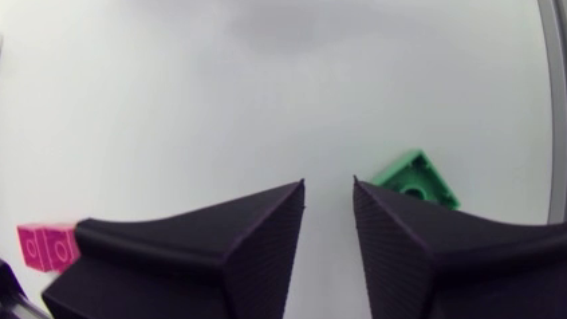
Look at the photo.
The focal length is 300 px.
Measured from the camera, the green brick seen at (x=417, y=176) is 0.135 meters away.
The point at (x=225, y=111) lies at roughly 0.152 meters from the camera.
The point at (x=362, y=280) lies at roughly 0.143 meters from the camera.
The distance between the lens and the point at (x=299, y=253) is 0.148 meters.
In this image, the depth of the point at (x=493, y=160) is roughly 0.130 meters.
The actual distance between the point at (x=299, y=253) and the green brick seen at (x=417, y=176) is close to 0.069 meters.
